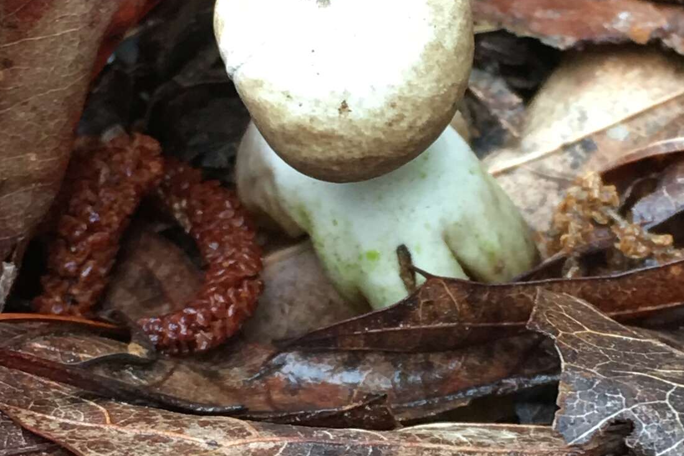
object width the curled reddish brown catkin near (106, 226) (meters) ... 0.018
